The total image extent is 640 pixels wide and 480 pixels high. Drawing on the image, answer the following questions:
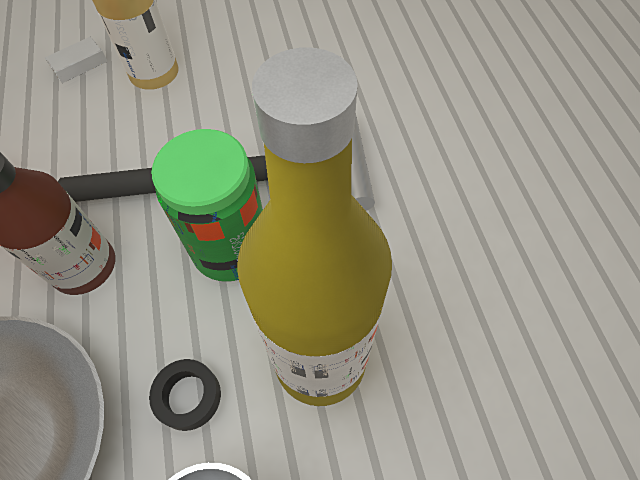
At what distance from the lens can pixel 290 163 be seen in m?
0.149

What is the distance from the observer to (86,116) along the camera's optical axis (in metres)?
0.533

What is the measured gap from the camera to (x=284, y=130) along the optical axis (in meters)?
0.135

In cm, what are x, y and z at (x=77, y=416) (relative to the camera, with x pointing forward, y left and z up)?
(37.6, 18.7, -13.6)

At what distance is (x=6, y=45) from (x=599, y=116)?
0.690 m

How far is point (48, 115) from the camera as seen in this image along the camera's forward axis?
535 mm

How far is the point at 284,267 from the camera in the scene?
0.200 metres

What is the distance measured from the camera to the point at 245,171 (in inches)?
13.35

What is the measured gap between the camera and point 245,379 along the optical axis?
0.396 m

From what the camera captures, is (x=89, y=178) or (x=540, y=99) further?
(x=540, y=99)

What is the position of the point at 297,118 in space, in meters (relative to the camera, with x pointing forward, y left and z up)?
(0.132, 0.006, 0.033)

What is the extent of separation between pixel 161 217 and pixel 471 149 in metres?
0.320

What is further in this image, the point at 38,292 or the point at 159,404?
the point at 38,292

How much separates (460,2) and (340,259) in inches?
21.43

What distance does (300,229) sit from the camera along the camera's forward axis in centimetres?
18.1

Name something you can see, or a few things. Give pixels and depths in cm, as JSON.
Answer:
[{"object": "bottle", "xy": [312, 231], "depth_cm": 18.2}, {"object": "jar", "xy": [208, 197], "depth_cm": 32.7}]

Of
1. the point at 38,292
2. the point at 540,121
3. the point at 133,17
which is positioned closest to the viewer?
the point at 38,292

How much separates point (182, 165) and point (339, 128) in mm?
227
